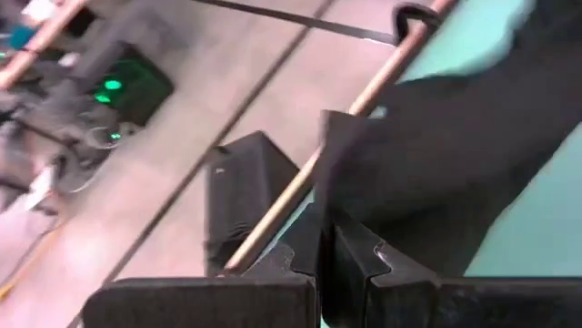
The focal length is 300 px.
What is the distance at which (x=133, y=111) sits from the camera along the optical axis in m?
2.374

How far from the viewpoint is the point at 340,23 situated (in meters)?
1.952

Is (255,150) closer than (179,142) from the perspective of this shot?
Yes

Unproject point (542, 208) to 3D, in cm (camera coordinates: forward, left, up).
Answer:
(37.9, -32.4, -5.5)

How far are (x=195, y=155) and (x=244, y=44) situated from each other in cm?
99.6

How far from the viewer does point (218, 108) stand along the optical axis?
7.005 ft

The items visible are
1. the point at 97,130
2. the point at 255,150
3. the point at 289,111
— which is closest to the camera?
the point at 255,150

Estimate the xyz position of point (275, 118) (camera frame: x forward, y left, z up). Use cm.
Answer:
(183.9, 11.5, 29.4)

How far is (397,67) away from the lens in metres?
0.565

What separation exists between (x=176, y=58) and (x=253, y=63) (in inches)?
37.72

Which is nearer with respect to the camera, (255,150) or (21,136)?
(255,150)

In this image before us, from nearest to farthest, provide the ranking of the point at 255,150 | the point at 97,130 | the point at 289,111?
the point at 255,150 → the point at 289,111 → the point at 97,130

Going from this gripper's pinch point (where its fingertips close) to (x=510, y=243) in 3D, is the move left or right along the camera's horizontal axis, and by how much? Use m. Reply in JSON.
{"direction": "right", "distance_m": 0.270}

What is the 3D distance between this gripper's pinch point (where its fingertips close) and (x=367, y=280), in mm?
52

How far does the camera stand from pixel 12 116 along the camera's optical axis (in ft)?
7.655

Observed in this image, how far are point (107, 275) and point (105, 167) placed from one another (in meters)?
0.958

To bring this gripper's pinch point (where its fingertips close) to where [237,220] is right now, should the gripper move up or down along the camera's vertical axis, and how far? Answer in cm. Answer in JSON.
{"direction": "down", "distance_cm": 15.0}

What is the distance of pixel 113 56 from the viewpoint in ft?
7.151

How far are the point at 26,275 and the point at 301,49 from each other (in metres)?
2.677

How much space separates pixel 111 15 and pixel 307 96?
5.958ft

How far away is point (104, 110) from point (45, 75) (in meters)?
0.433

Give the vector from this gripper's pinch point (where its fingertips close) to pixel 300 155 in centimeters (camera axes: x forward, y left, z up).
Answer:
(151.9, -2.8, 7.8)

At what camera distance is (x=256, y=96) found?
2.012 meters

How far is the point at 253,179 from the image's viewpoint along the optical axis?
95.7 centimetres

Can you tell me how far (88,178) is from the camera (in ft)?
7.954

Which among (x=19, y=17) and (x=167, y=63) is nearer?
(x=19, y=17)

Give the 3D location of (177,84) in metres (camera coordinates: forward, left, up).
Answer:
(2.513, 0.992, 0.700)
